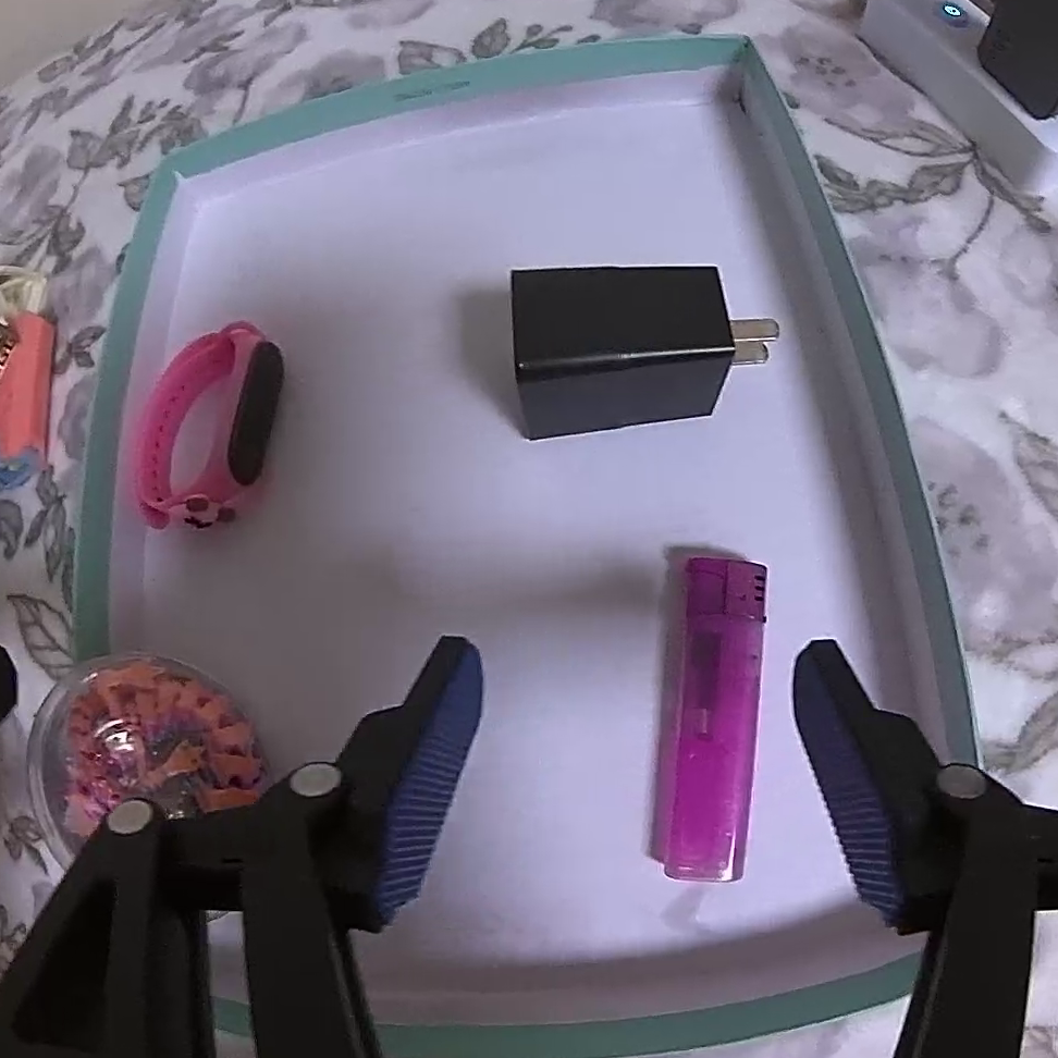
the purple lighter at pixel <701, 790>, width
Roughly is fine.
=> 2 centimetres
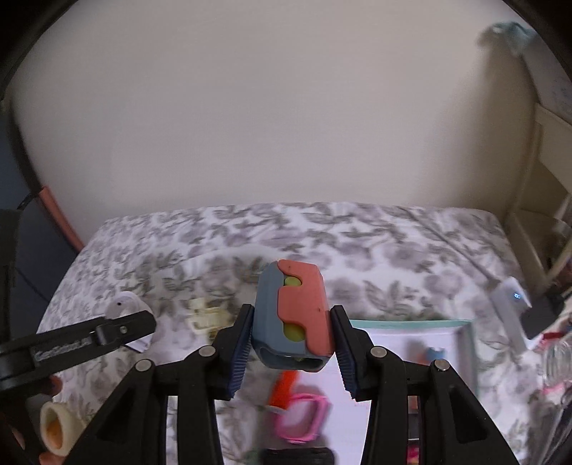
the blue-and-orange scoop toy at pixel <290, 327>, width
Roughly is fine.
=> 4 centimetres
